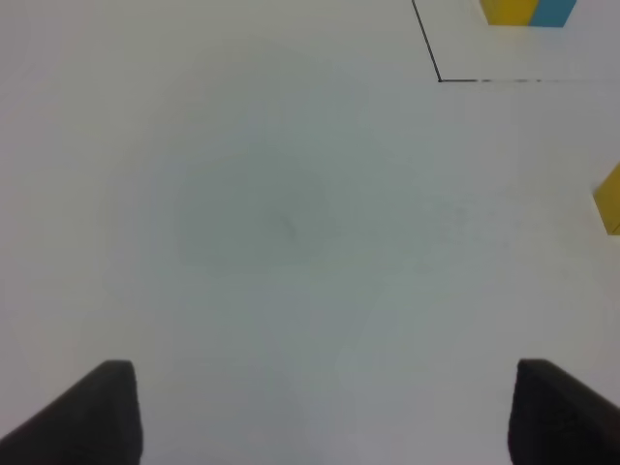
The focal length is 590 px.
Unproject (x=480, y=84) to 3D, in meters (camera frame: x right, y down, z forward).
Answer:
(0.150, -0.127, 0.521)

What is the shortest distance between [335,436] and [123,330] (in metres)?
0.14

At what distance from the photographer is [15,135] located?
1.478ft

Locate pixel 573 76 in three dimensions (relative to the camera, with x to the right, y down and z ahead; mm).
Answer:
(239, -138, 536)

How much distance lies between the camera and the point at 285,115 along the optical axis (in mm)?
484

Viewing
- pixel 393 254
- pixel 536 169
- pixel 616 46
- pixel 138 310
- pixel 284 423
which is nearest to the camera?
pixel 284 423

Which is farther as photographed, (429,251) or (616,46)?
(616,46)

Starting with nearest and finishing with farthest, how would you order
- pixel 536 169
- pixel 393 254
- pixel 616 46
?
pixel 393 254 < pixel 536 169 < pixel 616 46

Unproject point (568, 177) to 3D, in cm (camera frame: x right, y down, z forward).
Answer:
(20.4, -4.0, 46.7)

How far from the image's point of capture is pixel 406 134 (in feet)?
1.58

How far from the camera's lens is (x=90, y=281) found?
385mm

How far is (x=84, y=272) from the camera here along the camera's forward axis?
1.275 feet

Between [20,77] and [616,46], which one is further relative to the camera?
[616,46]

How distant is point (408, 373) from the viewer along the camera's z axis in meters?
0.37

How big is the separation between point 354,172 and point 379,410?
0.18 m

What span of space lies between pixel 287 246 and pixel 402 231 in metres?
0.09

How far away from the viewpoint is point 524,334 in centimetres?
38.7

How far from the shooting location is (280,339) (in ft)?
1.22

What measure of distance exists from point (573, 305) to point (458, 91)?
0.21 meters

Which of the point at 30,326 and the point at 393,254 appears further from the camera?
the point at 393,254

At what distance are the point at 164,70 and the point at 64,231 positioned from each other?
6.81 inches

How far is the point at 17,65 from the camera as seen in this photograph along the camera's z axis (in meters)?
0.49

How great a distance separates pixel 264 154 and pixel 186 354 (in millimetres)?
171
